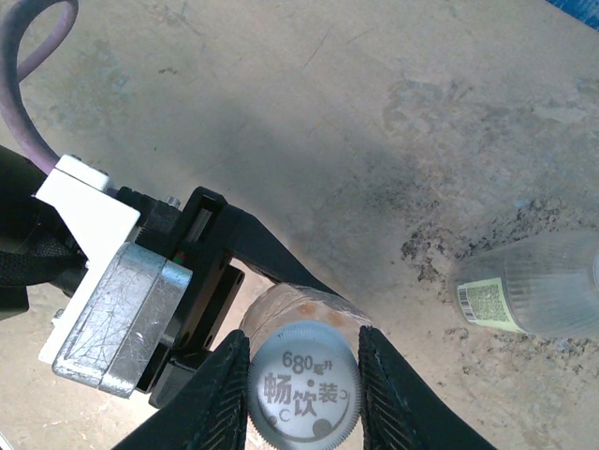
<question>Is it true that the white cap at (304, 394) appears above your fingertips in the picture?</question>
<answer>No.</answer>
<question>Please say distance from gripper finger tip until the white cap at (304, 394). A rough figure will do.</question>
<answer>0.01 m.</answer>
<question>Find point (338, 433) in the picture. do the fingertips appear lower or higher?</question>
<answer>Higher.</answer>
